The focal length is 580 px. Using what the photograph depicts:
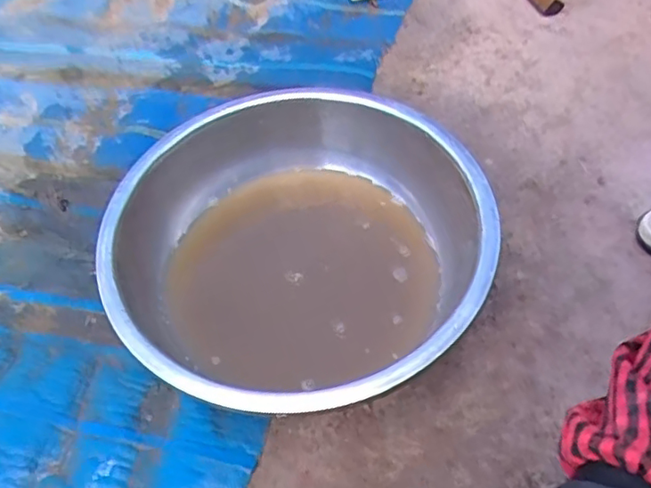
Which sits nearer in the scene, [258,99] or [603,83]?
[258,99]

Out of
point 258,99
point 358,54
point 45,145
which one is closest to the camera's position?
point 258,99

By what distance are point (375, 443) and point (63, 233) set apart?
47.0cm

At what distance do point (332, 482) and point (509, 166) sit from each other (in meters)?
0.462

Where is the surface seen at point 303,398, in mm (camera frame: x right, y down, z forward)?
(-18, 125, 469)

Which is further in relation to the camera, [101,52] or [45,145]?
[101,52]

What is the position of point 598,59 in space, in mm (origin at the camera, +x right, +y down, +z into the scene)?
(405, -274, 885)

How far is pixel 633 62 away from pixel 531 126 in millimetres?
199

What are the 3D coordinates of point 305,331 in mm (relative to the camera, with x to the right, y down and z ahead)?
(-22, 92, 608)

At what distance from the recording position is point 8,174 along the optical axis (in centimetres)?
79.1

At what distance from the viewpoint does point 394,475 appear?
552mm

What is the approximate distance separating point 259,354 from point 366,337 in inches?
4.42

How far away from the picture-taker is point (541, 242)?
0.690m

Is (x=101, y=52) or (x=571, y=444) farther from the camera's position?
(x=101, y=52)

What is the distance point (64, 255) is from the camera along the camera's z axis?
71.7 cm

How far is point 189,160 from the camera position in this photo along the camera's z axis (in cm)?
67.1

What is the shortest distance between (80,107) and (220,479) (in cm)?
59.9

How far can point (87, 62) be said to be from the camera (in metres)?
0.940

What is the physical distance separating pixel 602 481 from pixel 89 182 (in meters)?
0.714

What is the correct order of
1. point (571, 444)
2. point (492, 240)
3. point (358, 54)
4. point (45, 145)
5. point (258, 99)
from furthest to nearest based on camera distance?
point (358, 54) → point (45, 145) → point (258, 99) → point (492, 240) → point (571, 444)

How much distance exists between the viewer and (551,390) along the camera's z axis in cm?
59.7

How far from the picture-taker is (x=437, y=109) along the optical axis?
2.826 feet

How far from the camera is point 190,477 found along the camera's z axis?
0.554 m
